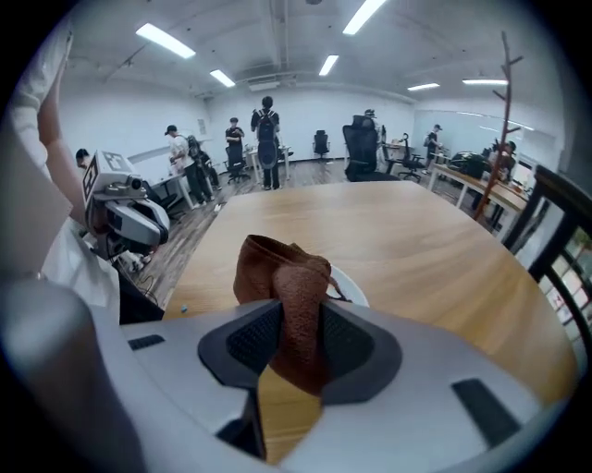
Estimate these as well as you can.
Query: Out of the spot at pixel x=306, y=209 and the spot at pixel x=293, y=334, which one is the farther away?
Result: the spot at pixel x=306, y=209
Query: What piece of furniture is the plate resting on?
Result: Table
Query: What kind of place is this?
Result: It is a large indoor room like an office or workshop, with desks, office chairs and several people.
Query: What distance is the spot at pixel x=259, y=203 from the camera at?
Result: 0.418 m
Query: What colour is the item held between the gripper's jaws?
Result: Reddish brown
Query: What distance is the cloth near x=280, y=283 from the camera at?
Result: 0.103 m
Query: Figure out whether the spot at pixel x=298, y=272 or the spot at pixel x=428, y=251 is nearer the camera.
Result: the spot at pixel x=298, y=272
